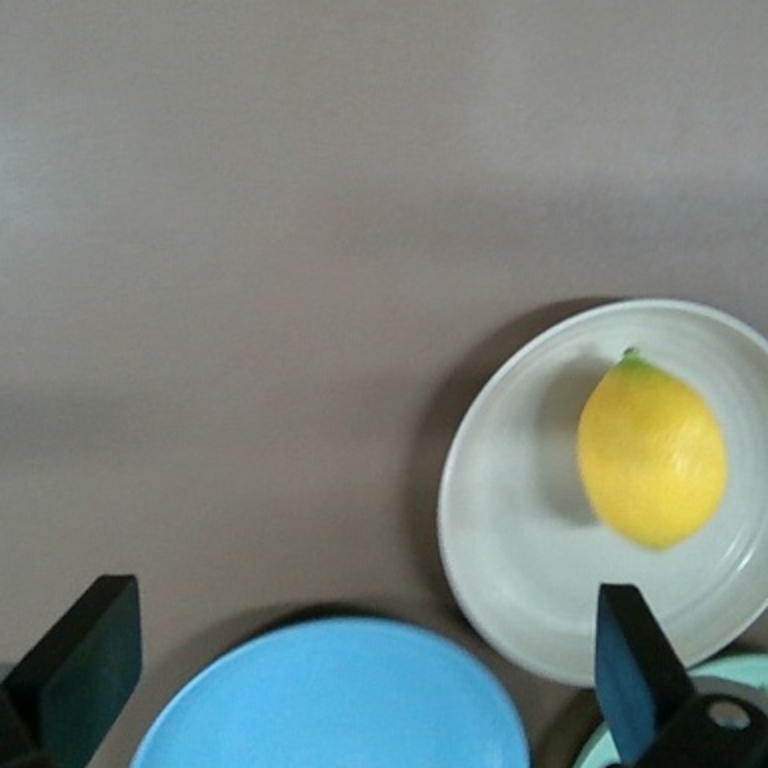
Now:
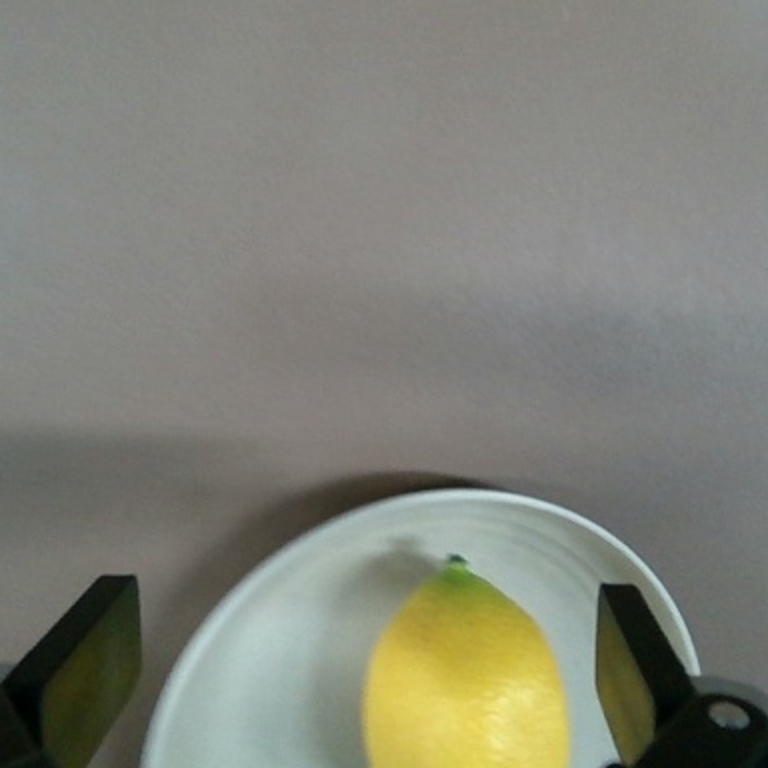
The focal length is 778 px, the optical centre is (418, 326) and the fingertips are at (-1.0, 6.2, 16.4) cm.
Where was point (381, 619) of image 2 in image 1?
[581, 402]
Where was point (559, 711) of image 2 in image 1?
[717, 438]
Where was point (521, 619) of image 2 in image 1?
[683, 385]
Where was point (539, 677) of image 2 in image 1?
[700, 418]
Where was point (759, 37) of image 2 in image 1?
out of view
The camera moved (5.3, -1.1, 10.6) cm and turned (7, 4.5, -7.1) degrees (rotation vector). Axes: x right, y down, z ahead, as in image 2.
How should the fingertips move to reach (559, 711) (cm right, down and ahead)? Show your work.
Match in image 1: (717, 438)
Lens distortion: small
Corrected for the turn = (717, 438) rotated by (-7, -4.5, 7.1) degrees = (634, 566)
Parallax in y = 566 - 711 = -145 px
Pixels from centre = 566 - 326 = 240 px
Depth = (focal length * move down - pixels from centre * move ahead) / parallax = (778 * (-1.1) - 240 * 10.6) / (-145) = (-855.8 - 2544) / (-145) = -3399.8 / (-145) = 23.4 cm
Right of the camera = (x - centre x) * depth / focal length = (559 - 418) * 23.4 / 778 = 4.2 cm
Down from the camera = (y - centre y) * depth / focal length = (711 - 326) * 23.4 / 778 = 11.6 cm
From the fingertips = (right, down, depth) - fingertips = (4.2, 11.6, 23.4) - (-1.0, 6.2, 16.4) = (5.2, 5.4, 7.0) cm
Would the fingertips close on that exact spot? no
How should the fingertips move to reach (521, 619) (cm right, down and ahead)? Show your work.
Match in image 1: (683, 385)
Lens distortion: small
Corrected for the turn = (683, 385) rotated by (-7, -4.5, 7.1) degrees = (606, 508)
Parallax in y = 508 - 619 = -111 px
Pixels from centre = 508 - 326 = 182 px
Depth = (focal length * move down - pixels from centre * move ahead) / parallax = (778 * (-1.1) - 182 * 10.6) / (-111) = (-855.8 - 1929.2) / (-111) = -2785 / (-111) = 25.1 cm
Right of the camera = (x - centre x) * depth / focal length = (521 - 418) * 25.1 / 778 = 3.3 cm
Down from the camera = (y - centre y) * depth / focal length = (619 - 326) * 25.1 / 778 = 9.5 cm
From the fingertips = (right, down, depth) - fingertips = (3.3, 9.5, 25.1) - (-1.0, 6.2, 16.4) = (4.3, 3.3, 8.7) cm
Would the fingertips close on that exact spot? no
